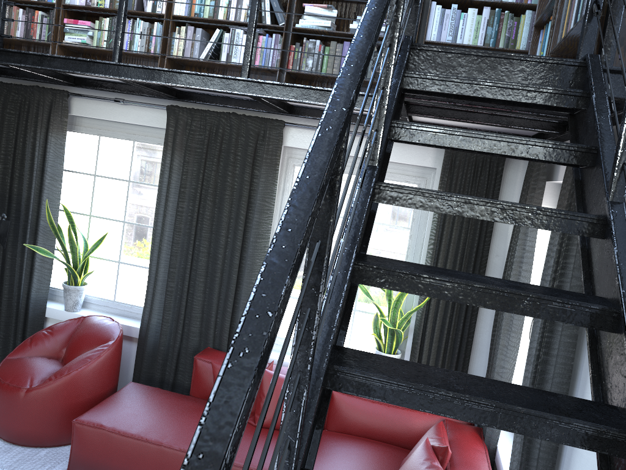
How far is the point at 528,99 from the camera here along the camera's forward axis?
162 centimetres

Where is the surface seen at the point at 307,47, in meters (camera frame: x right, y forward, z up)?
(-0.04, 3.72, 1.14)

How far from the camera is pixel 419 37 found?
3.71m

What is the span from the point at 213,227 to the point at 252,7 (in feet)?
5.56

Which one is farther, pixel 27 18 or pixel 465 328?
pixel 27 18

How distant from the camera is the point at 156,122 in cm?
426

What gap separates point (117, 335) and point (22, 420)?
0.77 metres

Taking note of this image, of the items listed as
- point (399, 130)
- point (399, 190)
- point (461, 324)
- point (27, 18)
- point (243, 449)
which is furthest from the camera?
point (27, 18)

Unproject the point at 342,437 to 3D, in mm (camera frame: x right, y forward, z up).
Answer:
(189, 3530, -1462)

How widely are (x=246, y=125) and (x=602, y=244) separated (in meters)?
3.08

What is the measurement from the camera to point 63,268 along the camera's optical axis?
466 cm

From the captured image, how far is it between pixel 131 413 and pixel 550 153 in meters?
3.04

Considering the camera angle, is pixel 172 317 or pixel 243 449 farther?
pixel 172 317

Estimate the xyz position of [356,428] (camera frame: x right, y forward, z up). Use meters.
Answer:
(0.29, 3.59, -1.43)

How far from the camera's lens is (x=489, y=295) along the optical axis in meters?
1.14

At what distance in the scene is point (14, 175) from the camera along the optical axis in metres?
4.40

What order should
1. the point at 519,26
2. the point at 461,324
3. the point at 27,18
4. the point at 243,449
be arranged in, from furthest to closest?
the point at 27,18
the point at 461,324
the point at 519,26
the point at 243,449

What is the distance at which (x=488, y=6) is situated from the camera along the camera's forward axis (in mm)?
3527

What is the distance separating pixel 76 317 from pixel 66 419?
106 centimetres

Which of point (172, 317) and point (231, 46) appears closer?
point (231, 46)

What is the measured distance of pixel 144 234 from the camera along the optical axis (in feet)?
14.7

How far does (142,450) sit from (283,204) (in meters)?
1.94

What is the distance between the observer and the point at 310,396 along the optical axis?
37.0 inches
